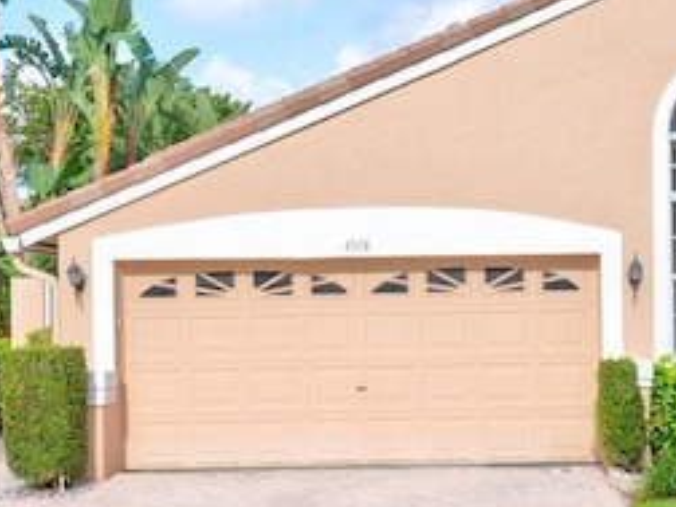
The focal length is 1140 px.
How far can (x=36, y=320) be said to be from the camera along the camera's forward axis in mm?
16382

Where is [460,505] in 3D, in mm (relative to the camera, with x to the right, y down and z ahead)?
(1111, 2306, 10246)

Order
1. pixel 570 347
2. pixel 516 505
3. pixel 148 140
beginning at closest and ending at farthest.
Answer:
pixel 516 505, pixel 570 347, pixel 148 140

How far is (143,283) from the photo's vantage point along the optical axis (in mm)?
12619

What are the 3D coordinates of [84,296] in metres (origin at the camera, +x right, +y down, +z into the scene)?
(-2.63, 0.47, 12.44)

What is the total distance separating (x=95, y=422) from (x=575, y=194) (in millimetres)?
5545

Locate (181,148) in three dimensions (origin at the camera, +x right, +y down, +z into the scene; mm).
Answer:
(-1609, -1083, 12330)

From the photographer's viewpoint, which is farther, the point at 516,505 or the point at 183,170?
the point at 183,170

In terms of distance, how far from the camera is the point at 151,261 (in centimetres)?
1249

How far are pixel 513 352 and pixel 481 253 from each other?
1.14 m

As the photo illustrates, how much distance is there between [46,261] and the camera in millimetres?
17818

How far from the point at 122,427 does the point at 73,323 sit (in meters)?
1.23

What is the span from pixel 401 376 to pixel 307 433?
119 cm

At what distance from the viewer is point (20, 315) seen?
16.3 metres

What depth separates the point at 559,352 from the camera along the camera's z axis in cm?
1202

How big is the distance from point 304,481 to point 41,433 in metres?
2.61

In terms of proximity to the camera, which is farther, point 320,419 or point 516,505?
point 320,419

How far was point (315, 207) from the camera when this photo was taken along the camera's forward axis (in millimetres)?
12238

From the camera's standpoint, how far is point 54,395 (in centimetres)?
1171

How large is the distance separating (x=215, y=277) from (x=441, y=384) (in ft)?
8.82

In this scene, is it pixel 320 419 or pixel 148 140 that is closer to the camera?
pixel 320 419

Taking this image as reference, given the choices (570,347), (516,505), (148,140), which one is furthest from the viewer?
(148,140)

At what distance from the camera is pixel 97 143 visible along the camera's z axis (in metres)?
19.3
